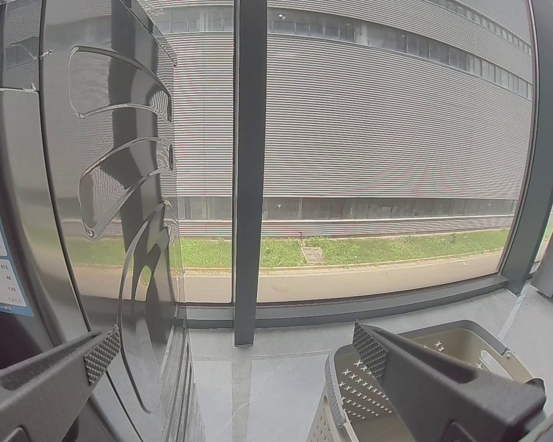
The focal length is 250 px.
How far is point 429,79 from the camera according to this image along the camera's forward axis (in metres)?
0.75

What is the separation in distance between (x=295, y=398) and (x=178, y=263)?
1.699 ft

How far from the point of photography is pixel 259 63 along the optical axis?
51.7 centimetres

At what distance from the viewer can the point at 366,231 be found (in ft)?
3.01

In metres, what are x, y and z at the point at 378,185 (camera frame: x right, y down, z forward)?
(0.359, -0.119, 0.855)

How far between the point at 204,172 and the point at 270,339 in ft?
2.00

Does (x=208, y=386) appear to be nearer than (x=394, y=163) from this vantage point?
Yes

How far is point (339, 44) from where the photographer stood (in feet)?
2.15

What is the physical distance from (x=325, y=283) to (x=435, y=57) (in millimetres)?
930

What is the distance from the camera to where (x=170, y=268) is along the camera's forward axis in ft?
1.26

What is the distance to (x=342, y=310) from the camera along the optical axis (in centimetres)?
95.0

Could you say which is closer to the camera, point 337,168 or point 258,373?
point 258,373

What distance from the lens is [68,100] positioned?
0.328 ft

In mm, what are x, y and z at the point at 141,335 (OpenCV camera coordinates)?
(-141, 128, 231)

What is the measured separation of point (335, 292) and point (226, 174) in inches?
25.17

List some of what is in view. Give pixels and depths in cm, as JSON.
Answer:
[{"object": "basket", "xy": [333, 412], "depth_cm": 31.6}]

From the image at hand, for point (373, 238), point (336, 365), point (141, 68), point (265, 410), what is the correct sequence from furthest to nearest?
1. point (373, 238)
2. point (265, 410)
3. point (336, 365)
4. point (141, 68)

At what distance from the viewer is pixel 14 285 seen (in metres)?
0.08
